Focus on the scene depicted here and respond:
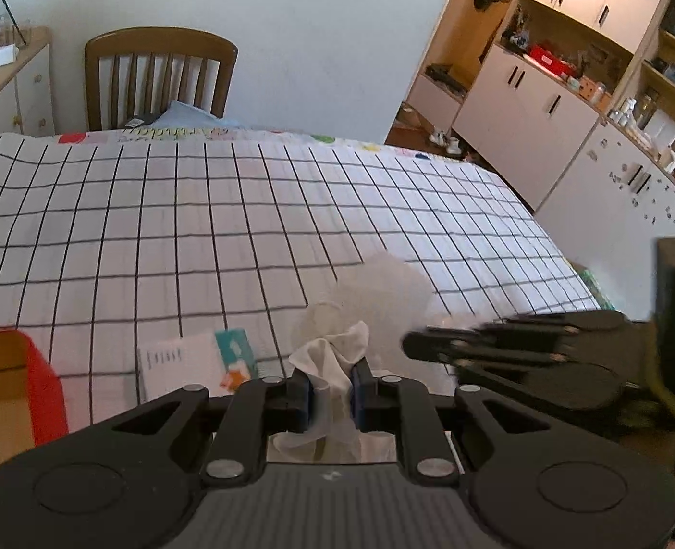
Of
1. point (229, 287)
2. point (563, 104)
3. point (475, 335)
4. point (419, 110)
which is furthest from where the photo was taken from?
point (419, 110)

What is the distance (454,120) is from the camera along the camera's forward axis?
2530 mm

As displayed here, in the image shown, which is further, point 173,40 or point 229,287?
point 173,40

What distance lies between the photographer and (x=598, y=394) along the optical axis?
11.7 centimetres

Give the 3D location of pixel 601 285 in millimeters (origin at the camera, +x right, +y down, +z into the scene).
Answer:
(1544, 60, 1687)

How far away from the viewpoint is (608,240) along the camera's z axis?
161.3cm

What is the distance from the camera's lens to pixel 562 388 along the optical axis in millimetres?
127

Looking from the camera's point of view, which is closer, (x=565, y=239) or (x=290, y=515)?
(x=290, y=515)

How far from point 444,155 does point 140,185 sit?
2516 millimetres

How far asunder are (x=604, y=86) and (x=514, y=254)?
2.017 meters

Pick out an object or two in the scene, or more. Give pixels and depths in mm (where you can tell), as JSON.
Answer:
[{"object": "cloth", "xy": [334, 355], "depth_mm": 136}, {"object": "red cardboard box", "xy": [21, 388]}, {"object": "checked tablecloth", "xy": [190, 226], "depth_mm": 345}, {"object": "wooden chair", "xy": [161, 76], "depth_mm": 850}, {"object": "printed paper card", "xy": [199, 364], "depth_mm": 234}]

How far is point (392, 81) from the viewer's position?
4.063ft

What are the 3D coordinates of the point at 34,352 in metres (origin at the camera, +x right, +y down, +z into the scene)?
(-0.190, 0.049, 0.163)

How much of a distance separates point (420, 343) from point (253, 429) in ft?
0.526

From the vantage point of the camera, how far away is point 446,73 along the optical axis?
263.0cm

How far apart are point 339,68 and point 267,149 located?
855 millimetres

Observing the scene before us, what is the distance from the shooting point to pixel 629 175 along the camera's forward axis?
1436 mm

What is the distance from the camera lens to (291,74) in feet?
3.524
